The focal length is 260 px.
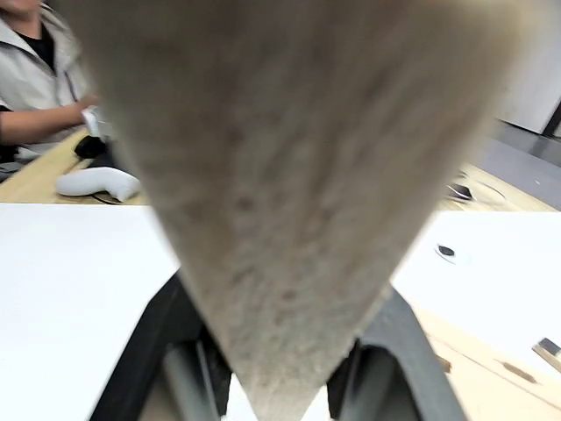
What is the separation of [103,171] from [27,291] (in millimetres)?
222

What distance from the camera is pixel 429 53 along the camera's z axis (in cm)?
3.2

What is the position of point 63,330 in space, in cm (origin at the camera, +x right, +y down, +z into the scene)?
(-20.4, 10.7, 25.1)

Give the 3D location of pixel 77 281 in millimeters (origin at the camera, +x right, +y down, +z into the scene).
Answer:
(-225, 72, 298)

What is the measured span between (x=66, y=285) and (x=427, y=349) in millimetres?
360

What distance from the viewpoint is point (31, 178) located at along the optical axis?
1.548ft

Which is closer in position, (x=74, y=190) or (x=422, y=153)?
(x=422, y=153)

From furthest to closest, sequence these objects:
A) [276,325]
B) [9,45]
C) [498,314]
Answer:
[9,45], [498,314], [276,325]

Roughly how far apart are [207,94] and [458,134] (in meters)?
0.034

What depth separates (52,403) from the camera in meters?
0.203

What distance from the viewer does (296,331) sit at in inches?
2.26

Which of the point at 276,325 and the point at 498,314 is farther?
the point at 498,314

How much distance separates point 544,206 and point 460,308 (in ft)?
1.861

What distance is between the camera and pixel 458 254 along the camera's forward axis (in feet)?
1.446

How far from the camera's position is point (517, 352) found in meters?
0.298

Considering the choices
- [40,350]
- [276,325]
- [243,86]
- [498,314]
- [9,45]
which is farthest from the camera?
[9,45]

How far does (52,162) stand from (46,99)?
1.223 ft

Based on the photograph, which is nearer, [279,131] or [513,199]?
[279,131]

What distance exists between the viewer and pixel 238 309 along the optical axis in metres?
0.054

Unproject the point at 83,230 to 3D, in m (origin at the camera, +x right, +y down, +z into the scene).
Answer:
(-0.270, 0.018, 0.369)

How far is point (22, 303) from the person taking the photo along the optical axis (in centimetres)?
26.7

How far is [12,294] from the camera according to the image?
0.897ft

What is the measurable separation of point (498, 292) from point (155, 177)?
1.586ft
